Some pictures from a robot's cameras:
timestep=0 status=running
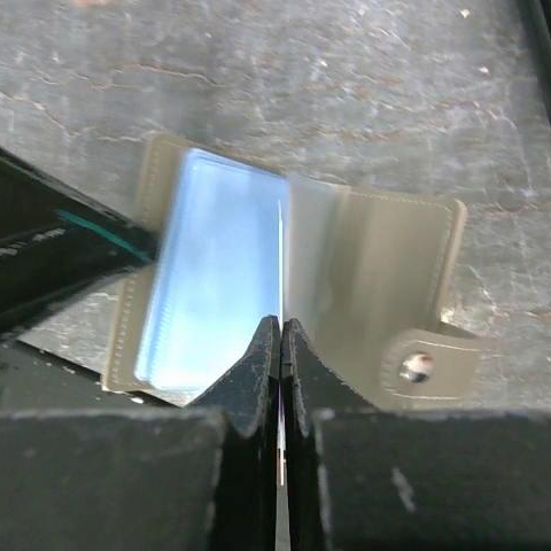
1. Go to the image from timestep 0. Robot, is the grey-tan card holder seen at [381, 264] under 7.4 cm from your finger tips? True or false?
True.
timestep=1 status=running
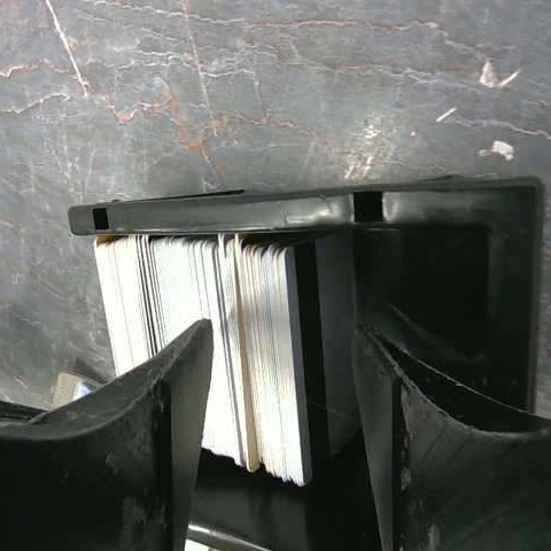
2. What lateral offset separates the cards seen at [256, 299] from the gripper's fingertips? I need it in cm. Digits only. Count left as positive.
0.8
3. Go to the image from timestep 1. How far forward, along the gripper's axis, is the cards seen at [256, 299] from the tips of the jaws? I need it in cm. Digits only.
0.9
